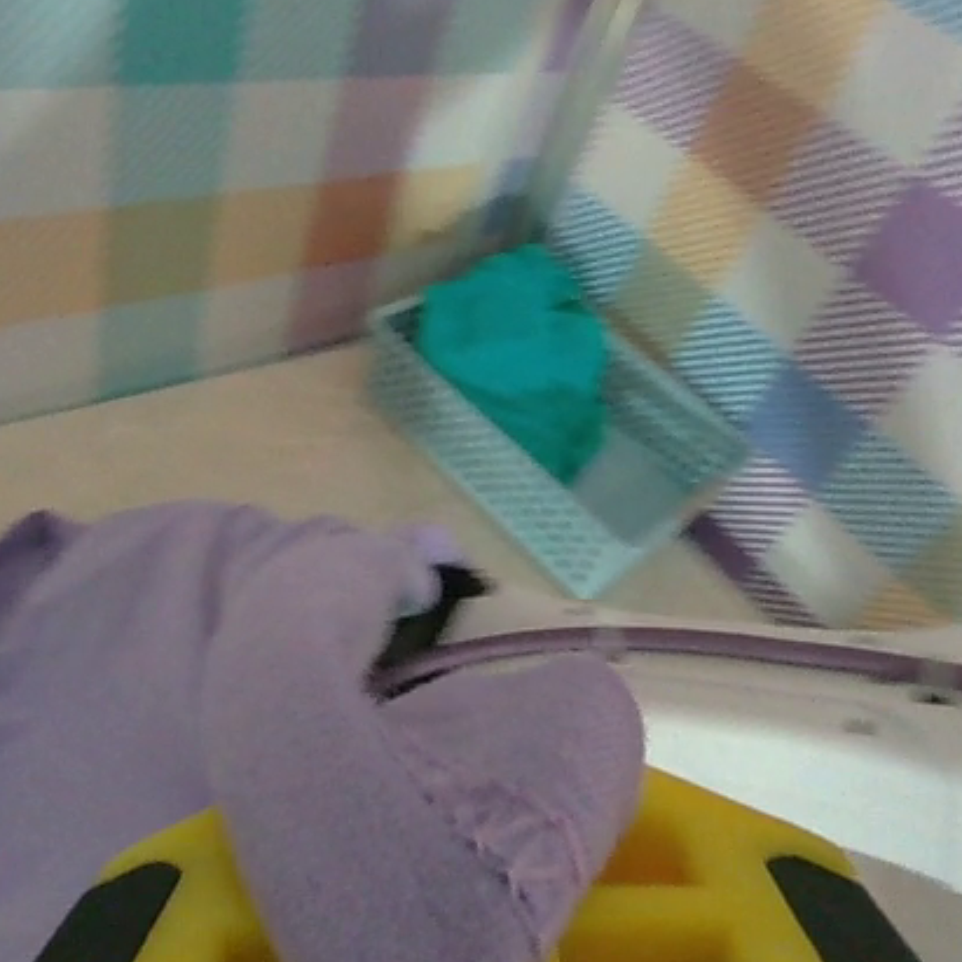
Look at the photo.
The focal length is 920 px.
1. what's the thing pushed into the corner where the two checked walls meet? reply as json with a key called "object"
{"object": "plastic basket"}
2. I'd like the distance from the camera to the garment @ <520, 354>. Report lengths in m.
0.752 m
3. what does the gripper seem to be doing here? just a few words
picking up or moving some cloth
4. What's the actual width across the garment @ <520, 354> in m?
0.178 m
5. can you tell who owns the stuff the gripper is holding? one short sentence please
no, the photo doesn't show who owns it.
